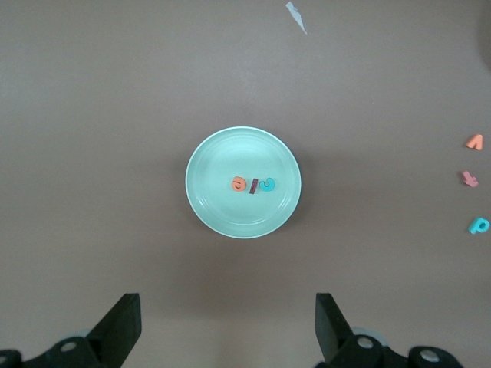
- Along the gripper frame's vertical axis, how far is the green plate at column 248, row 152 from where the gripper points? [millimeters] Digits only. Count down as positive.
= -90
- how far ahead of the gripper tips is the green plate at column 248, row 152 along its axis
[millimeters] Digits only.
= 357
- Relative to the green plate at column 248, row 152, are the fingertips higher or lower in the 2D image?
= lower
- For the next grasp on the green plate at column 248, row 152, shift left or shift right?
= right
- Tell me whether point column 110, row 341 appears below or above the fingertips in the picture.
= below
